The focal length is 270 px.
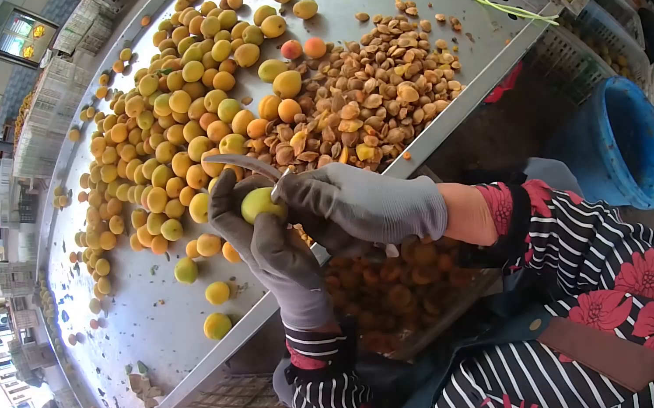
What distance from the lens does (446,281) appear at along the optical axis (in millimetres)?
484

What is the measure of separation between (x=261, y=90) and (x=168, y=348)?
1.917ft

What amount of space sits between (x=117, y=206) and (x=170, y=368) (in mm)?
428

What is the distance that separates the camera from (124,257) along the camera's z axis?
1.758 ft

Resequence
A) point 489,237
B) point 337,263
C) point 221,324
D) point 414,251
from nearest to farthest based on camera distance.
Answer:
point 489,237
point 221,324
point 414,251
point 337,263

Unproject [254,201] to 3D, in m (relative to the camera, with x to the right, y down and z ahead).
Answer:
(-0.061, -0.002, 0.225)

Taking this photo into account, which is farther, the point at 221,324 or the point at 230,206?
the point at 221,324

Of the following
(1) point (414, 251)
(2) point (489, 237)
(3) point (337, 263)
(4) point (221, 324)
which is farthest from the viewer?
(3) point (337, 263)

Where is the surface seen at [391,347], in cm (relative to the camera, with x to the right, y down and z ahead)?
(13.6, 30.7, 50.6)

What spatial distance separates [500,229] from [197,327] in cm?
52.4

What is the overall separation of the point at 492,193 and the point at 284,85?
0.324 m

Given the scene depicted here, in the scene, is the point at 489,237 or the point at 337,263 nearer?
the point at 489,237

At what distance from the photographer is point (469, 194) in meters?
0.205

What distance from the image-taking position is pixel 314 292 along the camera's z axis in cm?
23.2

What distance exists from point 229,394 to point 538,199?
0.972 meters

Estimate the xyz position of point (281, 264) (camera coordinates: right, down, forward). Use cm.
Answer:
(-3.6, 4.7, 20.4)

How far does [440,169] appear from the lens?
728 mm

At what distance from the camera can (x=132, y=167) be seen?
0.497m

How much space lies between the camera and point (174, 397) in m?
0.398

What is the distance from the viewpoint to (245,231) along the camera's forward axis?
22.9 cm

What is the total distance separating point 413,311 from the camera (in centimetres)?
48.6

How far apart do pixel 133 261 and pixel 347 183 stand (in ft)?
1.933
